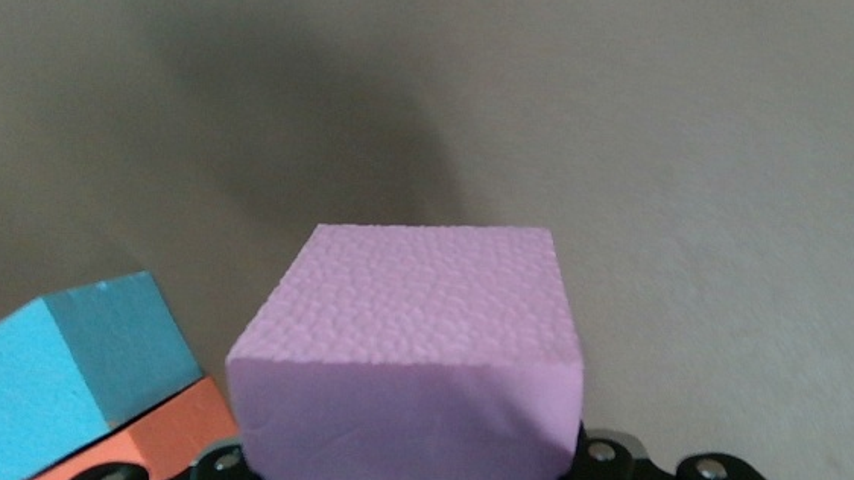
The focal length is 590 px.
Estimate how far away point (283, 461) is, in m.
0.10
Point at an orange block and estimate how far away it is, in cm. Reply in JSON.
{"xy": [161, 441], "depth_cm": 23.5}
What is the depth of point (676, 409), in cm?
25.6
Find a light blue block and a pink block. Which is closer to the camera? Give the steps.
Light blue block: pixel (84, 357), depth ≈ 22.7 cm
Pink block: pixel (404, 375), depth ≈ 9.5 cm
Comparison: 9.5 < 22.7
Answer: pink block
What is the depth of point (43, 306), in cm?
22.4
